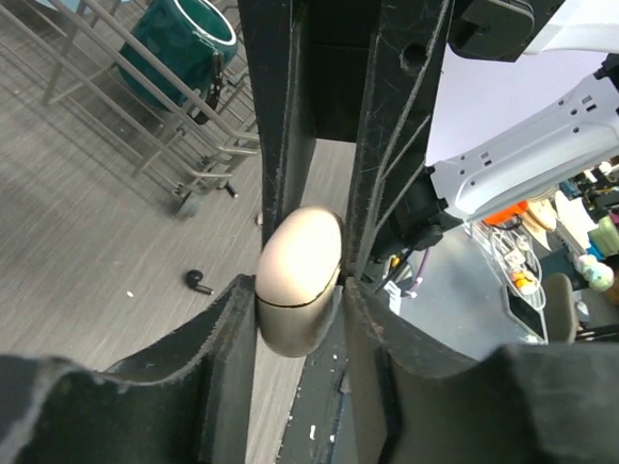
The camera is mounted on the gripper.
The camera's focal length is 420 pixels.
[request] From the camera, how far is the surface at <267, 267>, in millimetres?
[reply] Approximately 127 millimetres.
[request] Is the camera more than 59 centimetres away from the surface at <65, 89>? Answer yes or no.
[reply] No.
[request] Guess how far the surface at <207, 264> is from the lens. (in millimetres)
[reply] Approximately 420 millimetres.
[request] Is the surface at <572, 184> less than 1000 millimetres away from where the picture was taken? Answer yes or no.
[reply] No.
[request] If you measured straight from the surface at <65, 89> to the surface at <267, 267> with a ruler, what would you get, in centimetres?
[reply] Approximately 37.7 centimetres.
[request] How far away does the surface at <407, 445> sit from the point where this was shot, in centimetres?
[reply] Approximately 6.2 centimetres.
